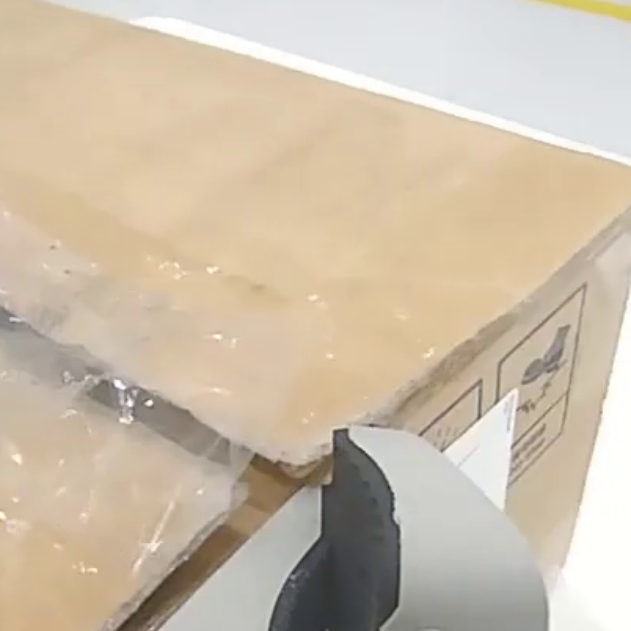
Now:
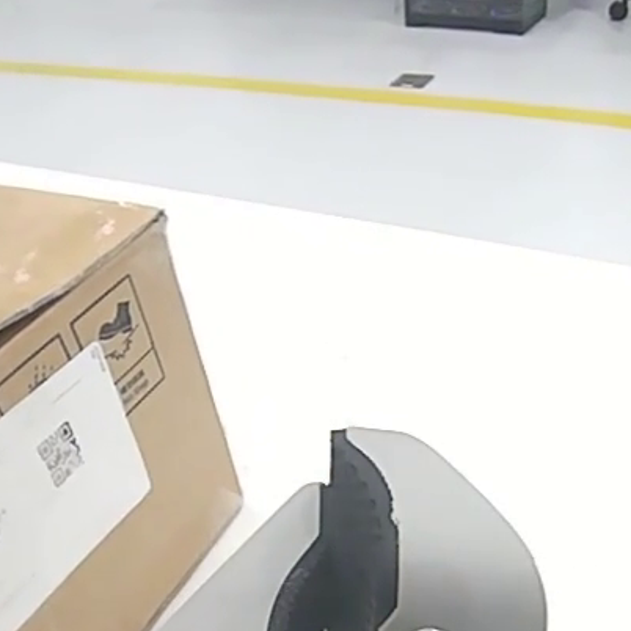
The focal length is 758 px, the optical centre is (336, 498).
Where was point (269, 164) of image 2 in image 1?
[496, 76]
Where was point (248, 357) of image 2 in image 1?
hidden
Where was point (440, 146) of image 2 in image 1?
out of view
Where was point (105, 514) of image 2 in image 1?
hidden
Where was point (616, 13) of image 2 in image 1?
out of view
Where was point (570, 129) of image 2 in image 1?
out of view
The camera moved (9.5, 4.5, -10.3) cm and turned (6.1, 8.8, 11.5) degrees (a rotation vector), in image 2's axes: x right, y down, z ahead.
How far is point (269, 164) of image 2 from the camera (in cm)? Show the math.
In image 1: (496, 76)
Lens distortion: too large to triangulate
Depth by eye ≈ 208.8 cm
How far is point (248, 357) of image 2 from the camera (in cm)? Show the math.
In image 1: hidden, so can't triangulate
Depth by eye ≈ 48.5 cm
